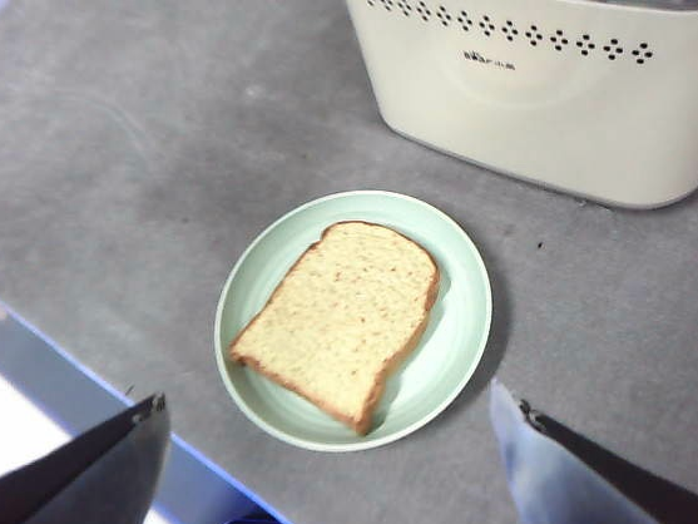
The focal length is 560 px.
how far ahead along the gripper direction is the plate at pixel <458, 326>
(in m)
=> 0.240
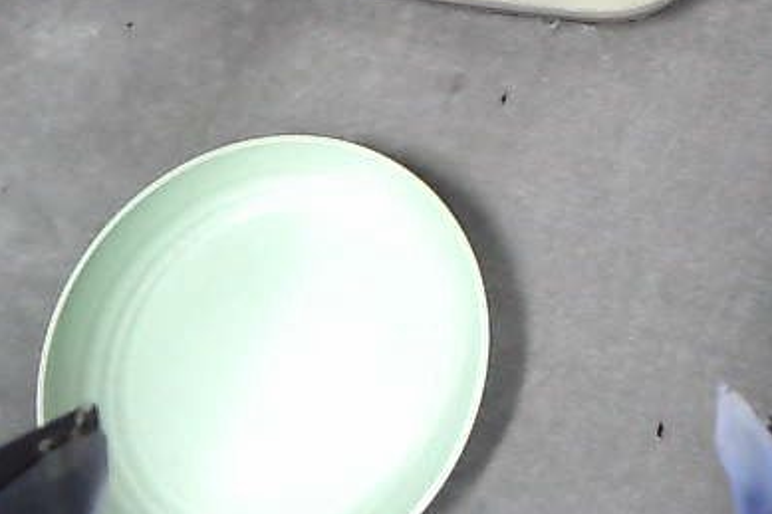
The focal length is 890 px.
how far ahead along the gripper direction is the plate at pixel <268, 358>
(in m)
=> 0.231
